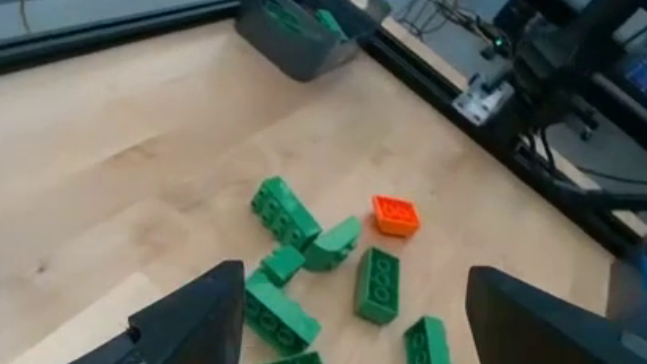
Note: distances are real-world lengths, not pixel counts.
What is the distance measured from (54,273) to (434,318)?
0.955 ft

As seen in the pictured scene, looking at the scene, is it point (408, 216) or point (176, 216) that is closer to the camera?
point (176, 216)

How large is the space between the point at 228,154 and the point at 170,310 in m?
0.416

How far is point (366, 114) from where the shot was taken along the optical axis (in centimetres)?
66.7

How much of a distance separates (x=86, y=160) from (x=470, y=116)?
0.553 metres

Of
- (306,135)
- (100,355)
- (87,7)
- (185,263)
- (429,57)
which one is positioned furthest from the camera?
(87,7)

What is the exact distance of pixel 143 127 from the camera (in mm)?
459

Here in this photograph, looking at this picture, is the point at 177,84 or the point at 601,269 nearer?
the point at 177,84

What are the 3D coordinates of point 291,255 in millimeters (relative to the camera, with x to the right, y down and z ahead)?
(-25, 58, 399)

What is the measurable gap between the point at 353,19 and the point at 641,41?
2.710 feet

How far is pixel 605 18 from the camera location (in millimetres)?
650

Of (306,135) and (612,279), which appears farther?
(612,279)

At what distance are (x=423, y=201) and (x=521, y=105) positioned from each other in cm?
25.1

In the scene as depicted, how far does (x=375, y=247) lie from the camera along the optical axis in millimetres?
465

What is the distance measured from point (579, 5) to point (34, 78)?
43.58 inches

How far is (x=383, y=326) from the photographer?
0.436 m

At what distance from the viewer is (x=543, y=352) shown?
0.078 metres

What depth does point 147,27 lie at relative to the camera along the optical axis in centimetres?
53.9

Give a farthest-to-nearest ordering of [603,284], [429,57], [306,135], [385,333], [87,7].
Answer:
[87,7], [429,57], [603,284], [306,135], [385,333]

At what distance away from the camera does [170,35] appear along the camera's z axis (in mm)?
575

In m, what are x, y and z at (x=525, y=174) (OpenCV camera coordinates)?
(0.295, -0.010, 0.756)

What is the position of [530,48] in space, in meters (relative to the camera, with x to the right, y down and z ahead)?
(0.281, -0.181, 0.710)

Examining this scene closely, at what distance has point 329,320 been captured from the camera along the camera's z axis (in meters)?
0.413
